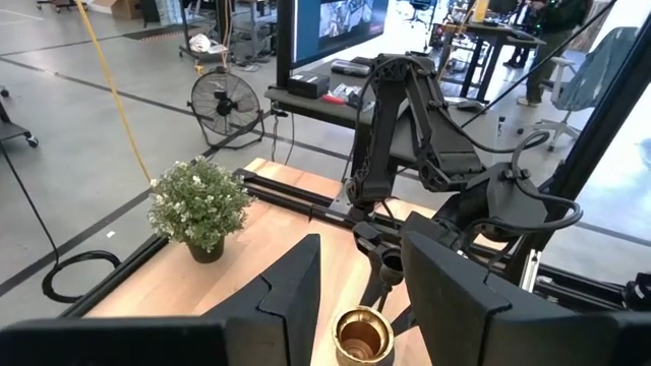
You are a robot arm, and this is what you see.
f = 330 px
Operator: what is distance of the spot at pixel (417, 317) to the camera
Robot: 9.2 cm
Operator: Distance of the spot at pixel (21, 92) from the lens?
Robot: 328.7 cm
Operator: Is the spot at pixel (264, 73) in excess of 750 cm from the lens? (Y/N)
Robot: N
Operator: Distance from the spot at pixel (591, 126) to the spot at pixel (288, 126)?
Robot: 281.2 cm
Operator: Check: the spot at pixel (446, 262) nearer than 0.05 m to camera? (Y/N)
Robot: N
